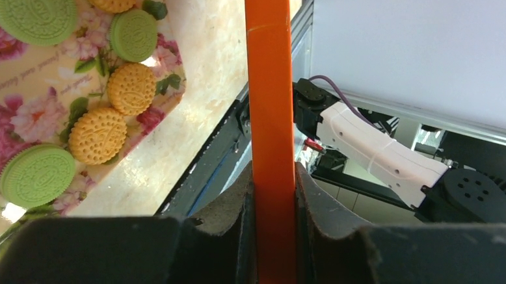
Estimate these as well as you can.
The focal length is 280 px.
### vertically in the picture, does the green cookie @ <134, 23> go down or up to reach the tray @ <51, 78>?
Down.

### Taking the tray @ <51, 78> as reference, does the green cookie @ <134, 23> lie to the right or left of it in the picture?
Right.

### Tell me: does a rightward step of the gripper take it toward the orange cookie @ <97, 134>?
No.

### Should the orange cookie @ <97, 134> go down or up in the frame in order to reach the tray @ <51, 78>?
Up.

